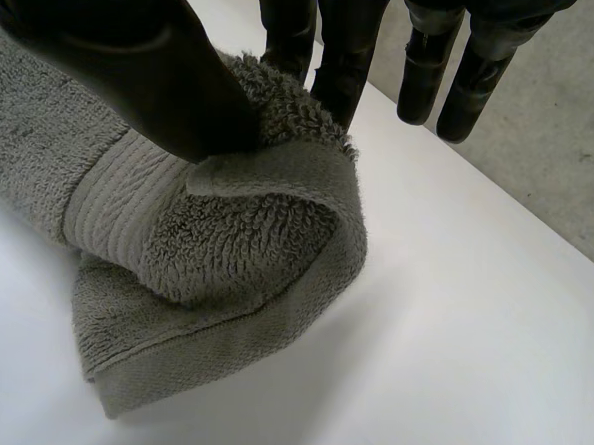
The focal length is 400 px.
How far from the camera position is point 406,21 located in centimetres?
65.1

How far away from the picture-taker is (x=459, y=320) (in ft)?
1.272

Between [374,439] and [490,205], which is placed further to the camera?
[490,205]

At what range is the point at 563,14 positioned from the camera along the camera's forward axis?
0.529 meters

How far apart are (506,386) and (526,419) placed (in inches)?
1.15

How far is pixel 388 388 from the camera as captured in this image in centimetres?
31.1

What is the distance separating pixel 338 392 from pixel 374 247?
0.171 m

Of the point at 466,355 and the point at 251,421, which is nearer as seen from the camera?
the point at 251,421

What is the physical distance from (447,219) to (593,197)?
24.8 centimetres

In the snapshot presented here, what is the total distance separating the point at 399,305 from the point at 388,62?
1.577 feet

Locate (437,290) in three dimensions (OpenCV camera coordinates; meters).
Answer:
(0.146, 0.070, 0.406)

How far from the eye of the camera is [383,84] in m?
0.702

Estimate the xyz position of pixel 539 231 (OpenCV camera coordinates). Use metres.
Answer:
(0.361, 0.013, 0.580)

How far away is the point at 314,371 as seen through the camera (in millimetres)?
296

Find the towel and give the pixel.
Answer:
[213,249]

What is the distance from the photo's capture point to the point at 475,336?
1.249 feet

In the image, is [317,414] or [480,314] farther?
[480,314]

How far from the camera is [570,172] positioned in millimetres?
573
